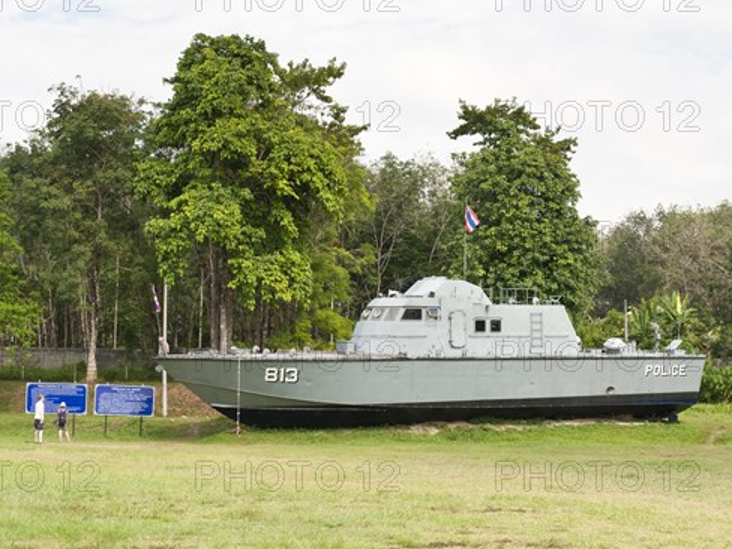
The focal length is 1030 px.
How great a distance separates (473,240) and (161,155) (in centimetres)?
1513

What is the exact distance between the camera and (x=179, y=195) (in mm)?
39786

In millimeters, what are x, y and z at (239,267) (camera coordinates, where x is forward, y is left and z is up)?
(37808, 4668, 249)

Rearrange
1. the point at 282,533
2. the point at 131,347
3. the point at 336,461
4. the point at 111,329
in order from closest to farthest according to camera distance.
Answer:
the point at 282,533
the point at 336,461
the point at 131,347
the point at 111,329

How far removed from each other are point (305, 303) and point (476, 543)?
2894 centimetres

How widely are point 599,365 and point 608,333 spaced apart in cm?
1577

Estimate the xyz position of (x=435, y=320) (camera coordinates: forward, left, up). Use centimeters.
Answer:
(3397, -230, -151)

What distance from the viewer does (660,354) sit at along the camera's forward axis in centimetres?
3788

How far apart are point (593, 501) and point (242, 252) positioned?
73.9 feet

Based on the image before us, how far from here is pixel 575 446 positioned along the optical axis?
102 ft

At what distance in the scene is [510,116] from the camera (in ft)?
176

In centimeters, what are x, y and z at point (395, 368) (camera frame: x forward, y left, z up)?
(3284, -93, -299)

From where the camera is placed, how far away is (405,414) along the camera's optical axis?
1318 inches

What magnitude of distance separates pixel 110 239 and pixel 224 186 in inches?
445

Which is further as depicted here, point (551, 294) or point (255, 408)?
point (551, 294)

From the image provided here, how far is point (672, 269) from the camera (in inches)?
2711

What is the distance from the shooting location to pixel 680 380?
38147 millimetres

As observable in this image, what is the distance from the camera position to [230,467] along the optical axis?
21774mm

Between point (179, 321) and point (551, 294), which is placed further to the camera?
point (179, 321)

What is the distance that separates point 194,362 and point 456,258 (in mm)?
22163

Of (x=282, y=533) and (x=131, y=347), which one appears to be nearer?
(x=282, y=533)

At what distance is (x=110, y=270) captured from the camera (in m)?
47.5

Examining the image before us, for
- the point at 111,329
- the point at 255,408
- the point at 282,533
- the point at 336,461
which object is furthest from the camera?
the point at 111,329
